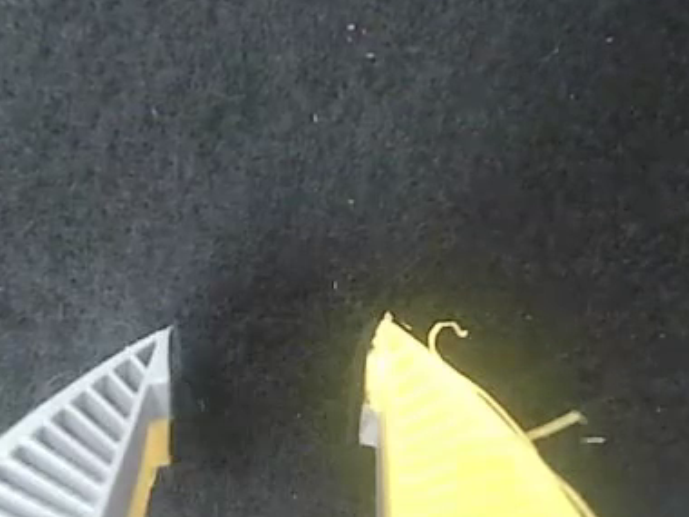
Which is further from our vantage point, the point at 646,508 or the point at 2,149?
the point at 646,508

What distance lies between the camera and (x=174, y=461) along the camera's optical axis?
13.3 cm

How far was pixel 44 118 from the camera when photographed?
0.120 m

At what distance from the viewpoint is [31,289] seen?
12.5 centimetres

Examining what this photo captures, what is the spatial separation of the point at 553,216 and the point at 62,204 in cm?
7.7

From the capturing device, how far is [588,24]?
0.129 metres

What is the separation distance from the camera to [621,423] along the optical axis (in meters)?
0.142

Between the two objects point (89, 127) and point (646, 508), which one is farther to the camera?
point (646, 508)

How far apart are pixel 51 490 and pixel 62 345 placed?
0.140 feet

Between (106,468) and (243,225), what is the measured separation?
0.153 feet

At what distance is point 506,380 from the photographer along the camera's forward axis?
0.453ft

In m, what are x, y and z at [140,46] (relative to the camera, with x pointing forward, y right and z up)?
(0.120, -0.030, 0.032)

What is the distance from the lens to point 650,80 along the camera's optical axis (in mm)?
132

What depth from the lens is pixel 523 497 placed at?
0.092 metres

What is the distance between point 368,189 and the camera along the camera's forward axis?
12.9 centimetres

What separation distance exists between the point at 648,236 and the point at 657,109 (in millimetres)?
20

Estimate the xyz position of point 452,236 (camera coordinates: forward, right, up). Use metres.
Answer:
(0.133, 0.017, 0.003)

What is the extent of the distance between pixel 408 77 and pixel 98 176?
0.163 ft

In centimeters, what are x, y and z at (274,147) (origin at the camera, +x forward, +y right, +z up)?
(12.6, -1.1, 1.7)

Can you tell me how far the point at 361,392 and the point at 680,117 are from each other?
66 millimetres
